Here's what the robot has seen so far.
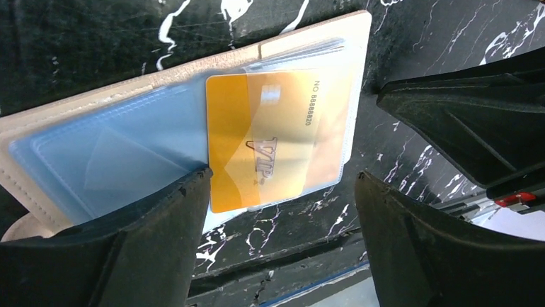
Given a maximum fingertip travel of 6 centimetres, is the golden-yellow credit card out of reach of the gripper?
No.
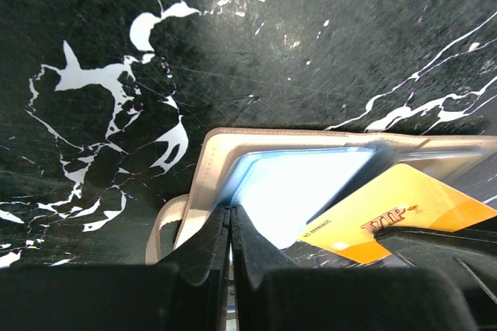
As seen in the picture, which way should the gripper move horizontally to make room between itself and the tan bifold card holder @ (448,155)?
Left.
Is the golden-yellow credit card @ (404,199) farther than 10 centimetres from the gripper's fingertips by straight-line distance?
No.
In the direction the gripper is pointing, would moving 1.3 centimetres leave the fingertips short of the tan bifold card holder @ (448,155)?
Yes.
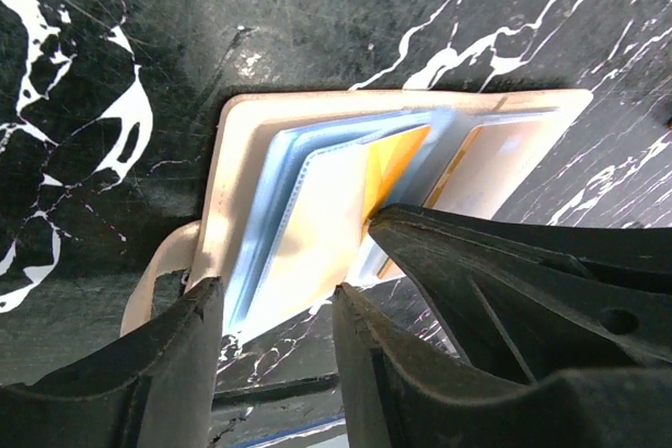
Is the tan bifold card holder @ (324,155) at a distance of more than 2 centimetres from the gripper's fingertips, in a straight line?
Yes.
